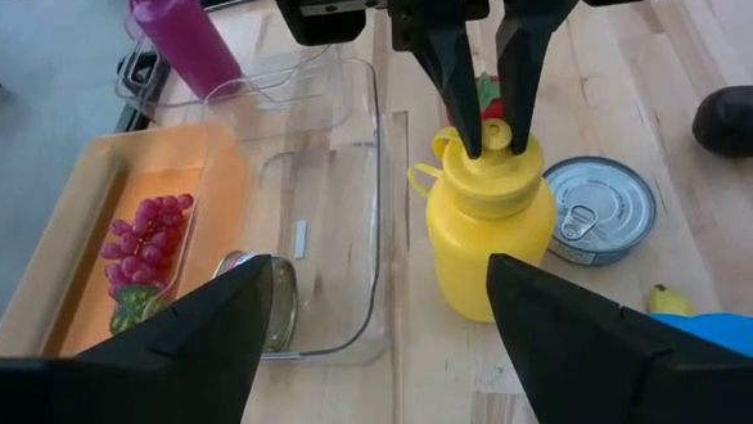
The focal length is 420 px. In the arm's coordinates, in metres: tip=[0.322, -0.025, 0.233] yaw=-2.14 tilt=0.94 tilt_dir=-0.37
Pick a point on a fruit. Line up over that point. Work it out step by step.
Fruit: at (668, 302)
Spot straight below the gripper: (447, 391)
Error right in the picture ≈ 0.158 m
Error up in the picture ≈ 0.046 m
Picture right, in the arm's axes = (cos(yaw), sin(yaw)) = (cos(-2.14), sin(-2.14)) = (-0.539, -0.842)
Picture up, in the arm's axes = (-sin(yaw), cos(yaw)) = (0.842, -0.539)
Move = error right × picture right + error up × picture up = 0.158 × (-0.539, -0.842) + 0.046 × (0.842, -0.539) = (-0.046, -0.158) m
New position = tip + move = (0.322, -0.025) + (-0.046, -0.158) = (0.276, -0.183) m
Distance to move = √((-0.046)² + (-0.158)²) = 0.165 m
Lined up before the move (within 0.02 m)? 0.165 ≥ 0.02, so no
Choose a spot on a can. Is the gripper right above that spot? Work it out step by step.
Can: at (603, 194)
Spot straight below the gripper: (447, 391)
Error right in the picture ≈ 0.141 m
Error up in the picture ≈ 0.133 m
Picture right, in the arm's axes = (cos(yaw), sin(yaw)) = (cos(-2.14), sin(-2.14)) = (-0.539, -0.842)
Picture up, in the arm's axes = (-sin(yaw), cos(yaw)) = (0.842, -0.539)
Move = error right × picture right + error up × picture up = 0.141 × (-0.539, -0.842) + 0.133 × (0.842, -0.539) = (0.036, -0.190) m
New position = tip + move = (0.322, -0.025) + (0.036, -0.190) = (0.358, -0.215) m
Distance to move = √(0.036² + (-0.190)²) = 0.193 m
Lined up (within 0.02 m)? 0.193 ≥ 0.02, so no
